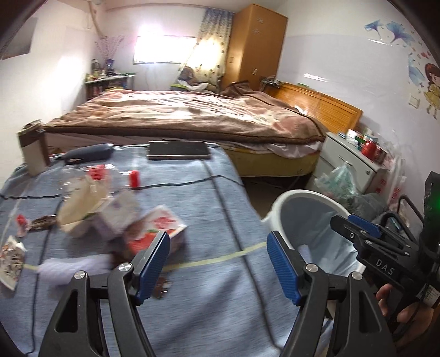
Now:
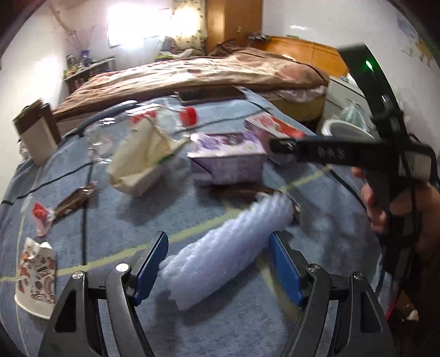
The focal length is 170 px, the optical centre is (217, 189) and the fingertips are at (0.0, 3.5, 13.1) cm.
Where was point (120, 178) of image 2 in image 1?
[63, 224]
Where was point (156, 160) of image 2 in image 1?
[84, 218]
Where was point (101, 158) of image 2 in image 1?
[67, 195]
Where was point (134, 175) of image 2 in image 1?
[71, 224]
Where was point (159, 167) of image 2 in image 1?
[84, 222]
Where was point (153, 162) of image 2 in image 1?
[81, 217]
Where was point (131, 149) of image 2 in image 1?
[73, 203]
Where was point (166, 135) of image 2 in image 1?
[99, 196]
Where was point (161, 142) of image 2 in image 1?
[92, 202]
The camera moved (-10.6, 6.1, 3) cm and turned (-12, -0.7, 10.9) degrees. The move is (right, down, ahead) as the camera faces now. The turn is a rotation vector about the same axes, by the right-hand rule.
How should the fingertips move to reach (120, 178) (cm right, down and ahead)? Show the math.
In image 1: (63, 224)
Lens distortion: too large to triangulate
Depth ≈ 13.6 cm
Right of the camera ≈ -8.9 cm
Down from the camera ≈ -1.0 cm
Offset = (right, down, depth) − fingertips = (-8.9, -1.0, 13.6) − (0.0, 3.5, 13.1) = (-8.9, -4.5, 0.5) cm
Would closing now pinch that exact spot? no
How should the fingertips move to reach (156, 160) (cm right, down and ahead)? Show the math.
In image 1: (84, 218)
Lens distortion: too large to triangulate
Depth ≈ 15.1 cm
Right of the camera ≈ -5.8 cm
Down from the camera ≈ -2.8 cm
Offset = (right, down, depth) − fingertips = (-5.8, -2.8, 15.1) − (0.0, 3.5, 13.1) = (-5.8, -6.3, 2.0) cm
Would closing now pinch that exact spot? no
